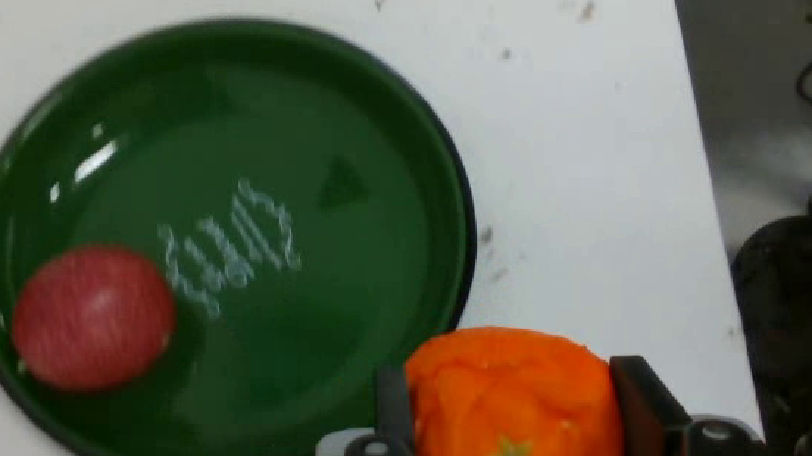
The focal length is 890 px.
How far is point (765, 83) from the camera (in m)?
1.09
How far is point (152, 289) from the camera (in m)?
0.37
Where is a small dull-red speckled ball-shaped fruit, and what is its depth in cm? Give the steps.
Position in the image: (93, 316)
Opposite edges: (92, 246), (92, 392)
Apparent size = 392 - 246 = 146 px
Real size ≈ 6.0 cm
Distance from the camera = focal length × real size / apparent size = 890 × 6.0 / 146 = 36.6 cm
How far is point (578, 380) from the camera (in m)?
0.18
